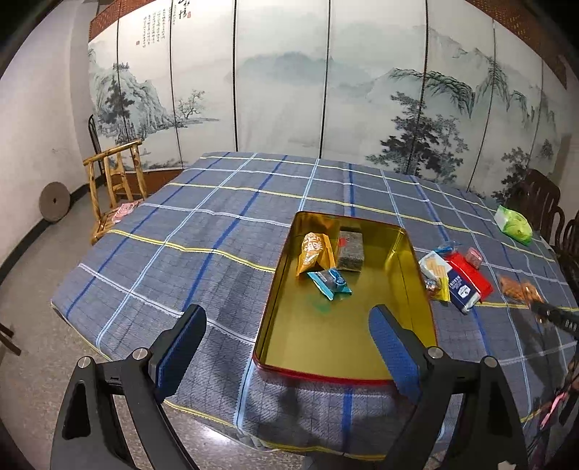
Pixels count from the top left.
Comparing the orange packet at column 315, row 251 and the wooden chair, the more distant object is the wooden chair.
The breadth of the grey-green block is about 39 millimetres.
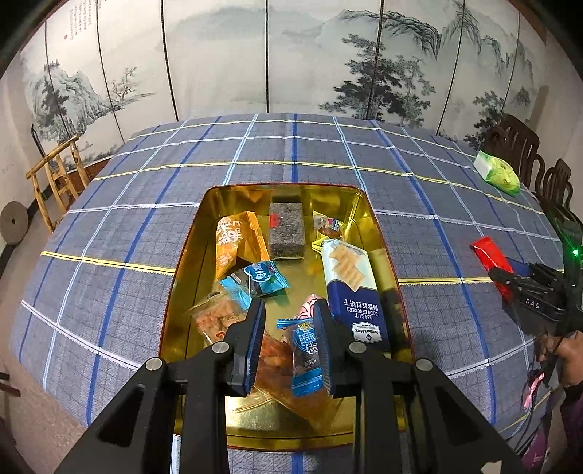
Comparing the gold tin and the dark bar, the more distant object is the dark bar.
